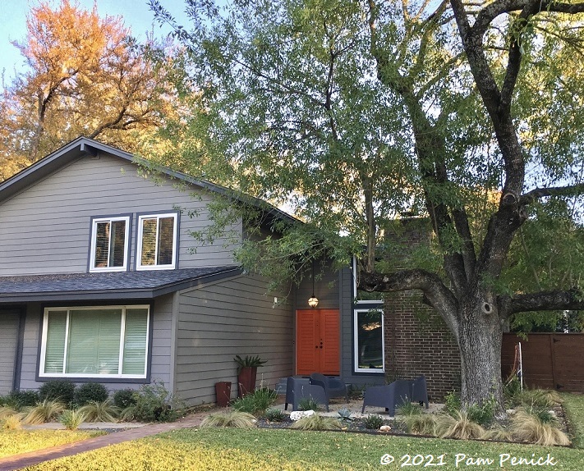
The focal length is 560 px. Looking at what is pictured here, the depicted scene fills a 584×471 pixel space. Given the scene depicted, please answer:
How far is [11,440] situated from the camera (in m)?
8.03

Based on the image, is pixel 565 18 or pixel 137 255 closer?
pixel 565 18

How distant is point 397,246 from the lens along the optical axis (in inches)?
368

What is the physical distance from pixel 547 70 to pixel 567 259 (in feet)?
10.8

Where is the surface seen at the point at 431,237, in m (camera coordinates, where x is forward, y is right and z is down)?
(10.62, 2.65, 0.04)

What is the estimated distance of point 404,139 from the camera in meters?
8.71

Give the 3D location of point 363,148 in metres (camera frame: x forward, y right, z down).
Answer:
(8.58, 1.10, -1.34)

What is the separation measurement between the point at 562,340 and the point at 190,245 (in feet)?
31.3

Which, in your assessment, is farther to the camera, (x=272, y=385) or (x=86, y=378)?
(x=272, y=385)

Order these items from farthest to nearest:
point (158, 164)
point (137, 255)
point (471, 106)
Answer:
point (137, 255), point (158, 164), point (471, 106)

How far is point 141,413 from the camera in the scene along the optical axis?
9953mm

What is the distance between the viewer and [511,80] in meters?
7.88

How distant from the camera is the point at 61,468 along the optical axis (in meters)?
6.26

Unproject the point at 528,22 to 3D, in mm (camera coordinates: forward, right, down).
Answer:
(6363, 2692, -2426)

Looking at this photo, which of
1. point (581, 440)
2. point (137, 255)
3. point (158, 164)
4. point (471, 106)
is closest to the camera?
point (581, 440)

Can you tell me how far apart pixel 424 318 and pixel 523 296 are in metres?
3.50

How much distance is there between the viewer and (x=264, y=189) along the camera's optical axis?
9.86m

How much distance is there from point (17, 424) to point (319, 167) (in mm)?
6503

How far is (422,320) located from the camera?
494 inches

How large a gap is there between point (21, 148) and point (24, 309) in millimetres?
13708

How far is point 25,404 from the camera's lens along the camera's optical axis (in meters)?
11.0

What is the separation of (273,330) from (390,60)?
820 centimetres

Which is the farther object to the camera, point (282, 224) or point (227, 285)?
point (227, 285)
